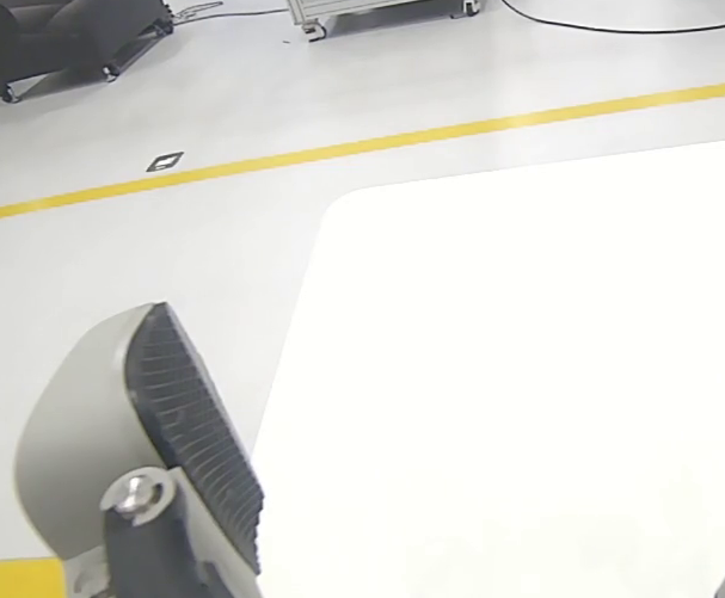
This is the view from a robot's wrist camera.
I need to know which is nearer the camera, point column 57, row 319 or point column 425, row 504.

point column 425, row 504

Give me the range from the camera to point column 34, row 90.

3.80 m

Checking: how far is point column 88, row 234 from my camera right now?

2.19 m

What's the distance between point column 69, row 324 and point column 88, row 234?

0.50 m

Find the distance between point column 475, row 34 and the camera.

2.68 m

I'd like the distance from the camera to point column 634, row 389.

0.26 m

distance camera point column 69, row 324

1.80 m

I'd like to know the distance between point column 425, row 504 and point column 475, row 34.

2.81 m

